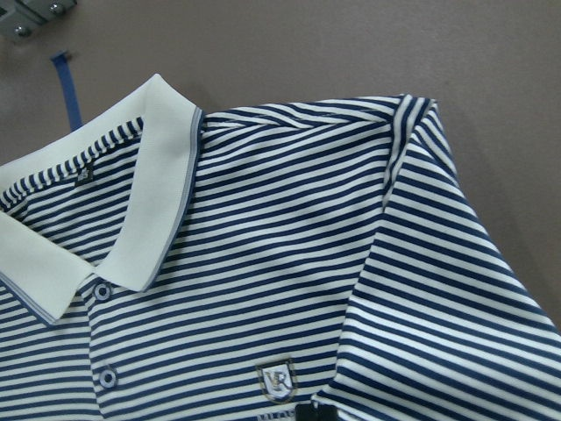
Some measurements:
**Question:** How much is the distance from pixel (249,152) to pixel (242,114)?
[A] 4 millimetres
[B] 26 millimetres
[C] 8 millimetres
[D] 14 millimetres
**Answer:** B

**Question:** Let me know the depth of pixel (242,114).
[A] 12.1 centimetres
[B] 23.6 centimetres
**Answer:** B

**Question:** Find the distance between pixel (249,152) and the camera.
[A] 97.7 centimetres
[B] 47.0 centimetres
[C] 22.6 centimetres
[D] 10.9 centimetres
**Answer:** C

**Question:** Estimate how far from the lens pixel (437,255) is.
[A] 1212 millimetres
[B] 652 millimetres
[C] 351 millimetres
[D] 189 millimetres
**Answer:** D

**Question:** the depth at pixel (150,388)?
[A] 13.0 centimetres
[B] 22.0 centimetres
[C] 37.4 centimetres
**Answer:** B

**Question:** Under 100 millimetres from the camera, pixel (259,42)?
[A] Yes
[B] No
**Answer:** B

